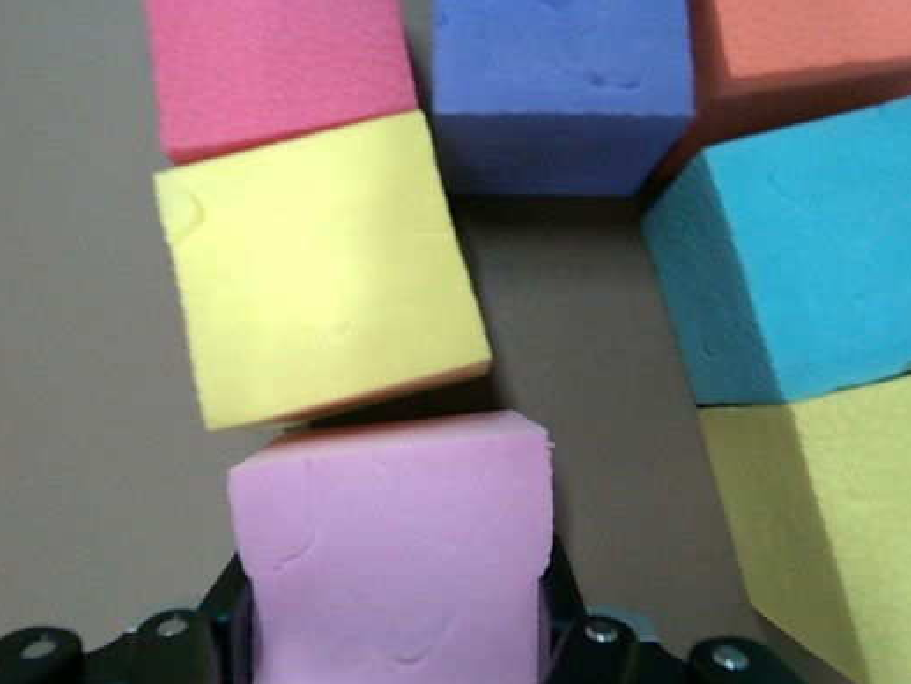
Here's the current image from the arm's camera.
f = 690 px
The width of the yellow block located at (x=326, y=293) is 0.061 metres.
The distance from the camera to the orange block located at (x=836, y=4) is 0.151 metres.
